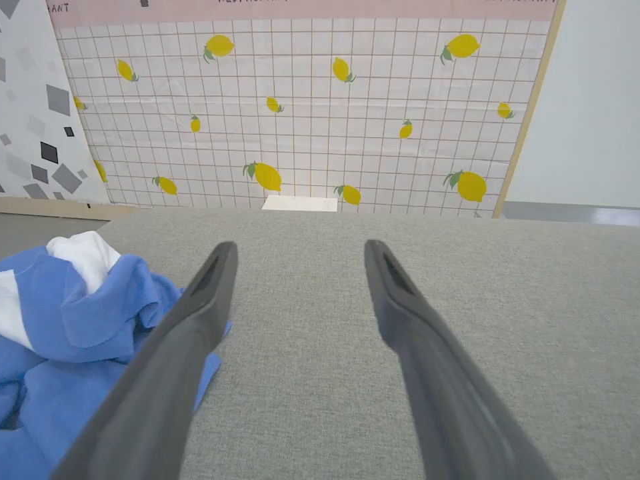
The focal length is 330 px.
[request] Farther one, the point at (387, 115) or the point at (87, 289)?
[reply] point at (387, 115)
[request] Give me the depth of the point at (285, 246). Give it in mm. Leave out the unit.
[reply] 394
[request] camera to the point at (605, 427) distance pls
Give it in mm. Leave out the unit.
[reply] 228
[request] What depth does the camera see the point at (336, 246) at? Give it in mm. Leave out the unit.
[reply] 396
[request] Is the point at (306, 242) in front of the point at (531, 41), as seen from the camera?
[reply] Yep.
